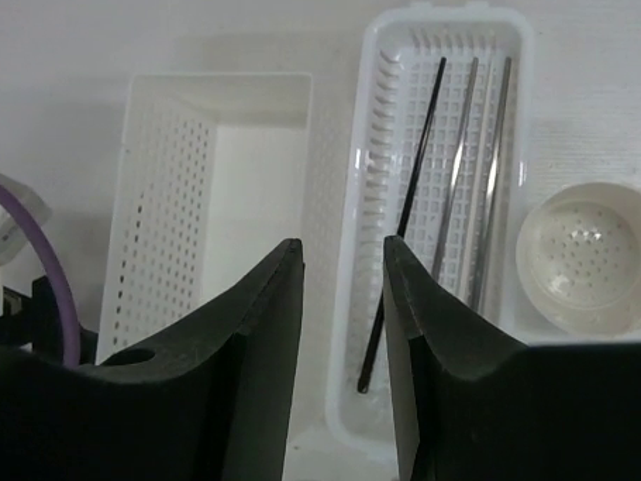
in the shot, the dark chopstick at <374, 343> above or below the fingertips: Below.
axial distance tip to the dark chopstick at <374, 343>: 6.9cm.
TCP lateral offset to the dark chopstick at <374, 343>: Right: 1.3cm.
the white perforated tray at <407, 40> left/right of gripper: Right.
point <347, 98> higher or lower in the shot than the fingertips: Higher.
